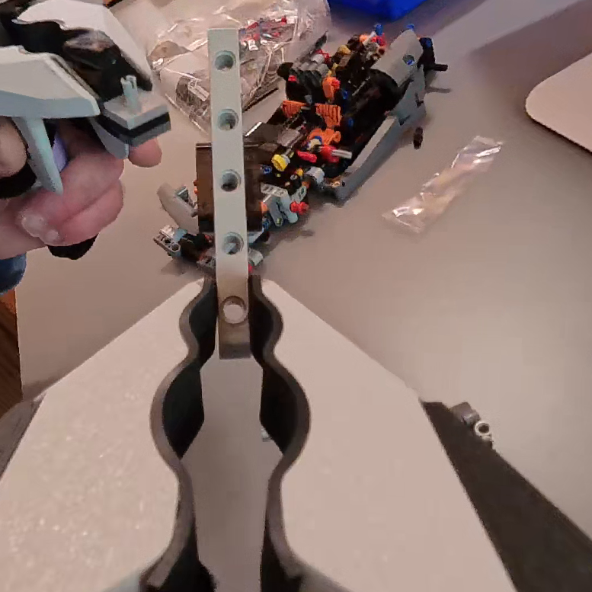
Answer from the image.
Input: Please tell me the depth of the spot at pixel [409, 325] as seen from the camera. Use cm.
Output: 34.3
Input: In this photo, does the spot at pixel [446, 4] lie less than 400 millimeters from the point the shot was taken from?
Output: No
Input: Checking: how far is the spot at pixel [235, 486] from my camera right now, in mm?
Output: 308
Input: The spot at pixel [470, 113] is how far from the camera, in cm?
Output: 45.5
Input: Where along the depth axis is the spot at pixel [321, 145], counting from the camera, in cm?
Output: 44.0
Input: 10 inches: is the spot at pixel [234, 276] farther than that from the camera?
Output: No
